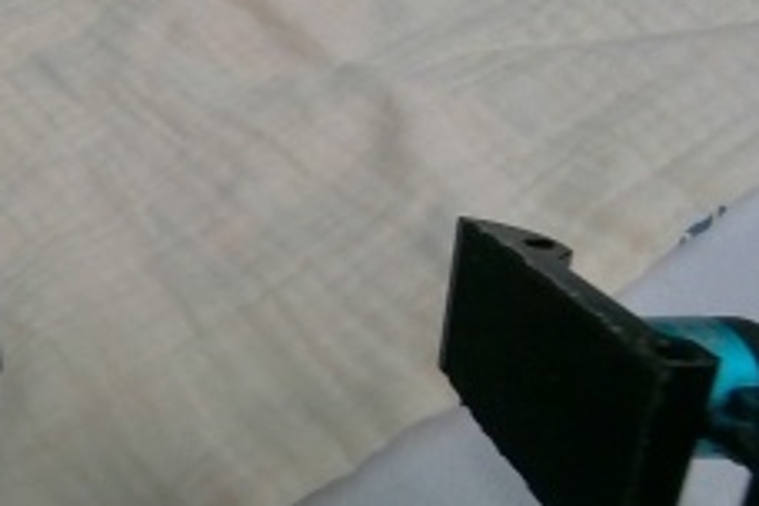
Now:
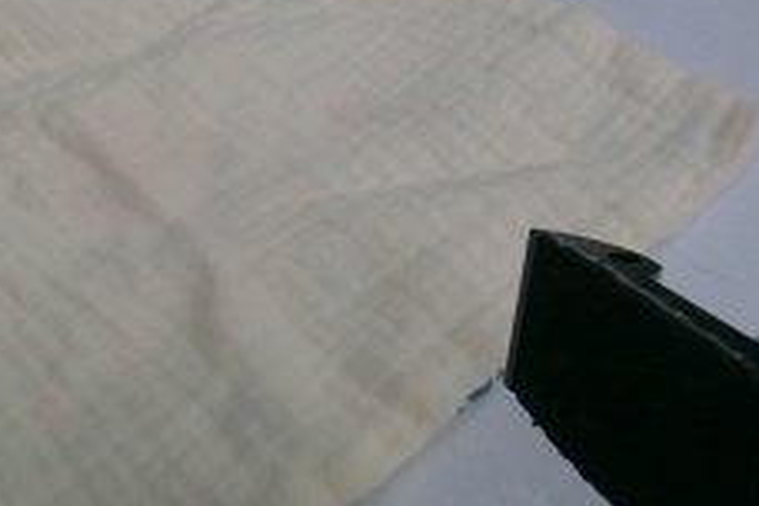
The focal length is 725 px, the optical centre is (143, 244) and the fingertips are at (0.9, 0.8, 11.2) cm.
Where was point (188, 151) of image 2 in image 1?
[354, 5]
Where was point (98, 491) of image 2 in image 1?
[286, 302]
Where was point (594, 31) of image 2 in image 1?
out of view
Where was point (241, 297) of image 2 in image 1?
[430, 129]
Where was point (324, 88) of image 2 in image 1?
out of view
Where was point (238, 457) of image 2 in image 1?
[440, 275]
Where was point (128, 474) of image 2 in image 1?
[319, 288]
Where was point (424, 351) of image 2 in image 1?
[635, 185]
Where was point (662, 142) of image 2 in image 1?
out of view
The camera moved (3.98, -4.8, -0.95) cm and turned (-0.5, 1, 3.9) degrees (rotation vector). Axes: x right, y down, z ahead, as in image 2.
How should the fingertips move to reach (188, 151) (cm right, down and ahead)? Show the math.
Same point in image 1: (354, 5)
Lens distortion: small
Corrected for the turn = (354, 5) rotated by (0.5, -1, -3.9) degrees = (324, -14)
Disparity in y = -14 - 151 = -165 px
Pixels from centre = -14 - 244 = -258 px
Depth = (focal length * move down - pixels from centre * move ahead) / disparity = (725 * (-4.8) - (-258) * (-0.95)) / (-165) = (-3480 - 245.1) / (-165) = -3725.1 / (-165) = 22.6 cm
Right of the camera = (x - centre x) * depth / focal length = (188 - 143) * 22.6 / 725 = 1.4 cm
Down from the camera = (y - centre y) * depth / focal length = (151 - 244) * 22.6 / 725 = -2.9 cm
Offset = (right, down, depth) - fingertips = (1.4, -2.9, 22.6) - (0.9, 0.8, 11.2) = (0.5, -3.7, 11.4) cm
Between the fingers? no
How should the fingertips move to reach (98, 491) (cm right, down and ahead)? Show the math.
Same point in image 1: (286, 302)
Lens distortion: small
Corrected for the turn = (286, 302) rotated by (0.5, -1, -3.9) degrees = (276, 286)
Disparity in y = 286 - 491 = -205 px
Pixels from centre = 286 - 244 = 42 px
Depth = (focal length * move down - pixels from centre * move ahead) / disparity = (725 * (-4.8) - 42 * (-0.95)) / (-205) = (-3480 - (-39.9)) / (-205) = -3440.1 / (-205) = 16.8 cm
Right of the camera = (x - centre x) * depth / focal length = (98 - 143) * 16.8 / 725 = -1.0 cm
Down from the camera = (y - centre y) * depth / focal length = (491 - 244) * 16.8 / 725 = 5.7 cm
Offset = (right, down, depth) - fingertips = (-1.0, 5.7, 16.8) - (0.9, 0.8, 11.2) = (-1.9, 4.9, 5.6) cm
Between the fingers? no
